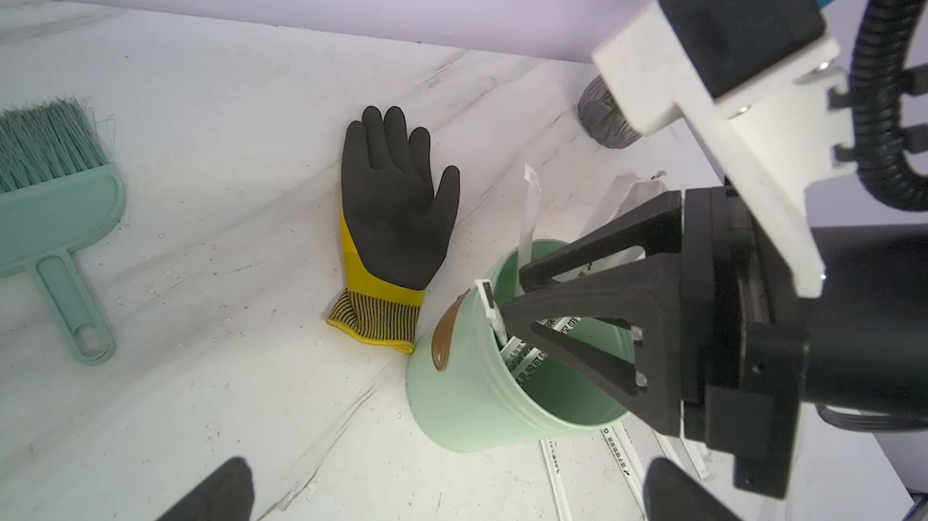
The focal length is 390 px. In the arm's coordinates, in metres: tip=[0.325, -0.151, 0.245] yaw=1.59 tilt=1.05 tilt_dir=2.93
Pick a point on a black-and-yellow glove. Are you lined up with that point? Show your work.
Black-and-yellow glove: at (398, 220)
Going straight down, the gripper lands at: (334, 497)
Error right in the image: about 0.024 m
Error up in the image: about 0.213 m
Image right, in the arm's axes = (cos(yaw), sin(yaw)) = (cos(1.59), sin(1.59)) = (-0.019, 1.000)
Image up, in the arm's axes = (-sin(yaw), cos(yaw)) = (-1.000, -0.019)
Move = error right * image right + error up * image up = 0.024 * (-0.019, 1.000) + 0.213 * (-1.000, -0.019) = (-0.213, 0.020) m
Target = tip + move = (0.325, -0.151) + (-0.213, 0.020) = (0.112, -0.131) m
Distance to move = sqrt((-0.213)^2 + 0.020^2) = 0.214 m
Lined up (within 0.02 m)? 0.214 >= 0.02, so no
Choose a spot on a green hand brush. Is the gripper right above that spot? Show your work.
Green hand brush: at (13, 188)
Going straight down, the gripper lands at: (334, 497)
Error right in the image: about -0.246 m
Error up in the image: about 0.174 m
Image right, in the arm's axes = (cos(yaw), sin(yaw)) = (cos(1.59), sin(1.59)) = (-0.019, 1.000)
Image up, in the arm's axes = (-sin(yaw), cos(yaw)) = (-1.000, -0.019)
Move = error right * image right + error up * image up = -0.246 * (-0.019, 1.000) + 0.174 * (-1.000, -0.019) = (-0.169, -0.249) m
Target = tip + move = (0.325, -0.151) + (-0.169, -0.249) = (0.156, -0.400) m
Distance to move = sqrt((-0.169)^2 + (-0.249)^2) = 0.301 m
Lined up (within 0.02 m)? 0.301 >= 0.02, so no
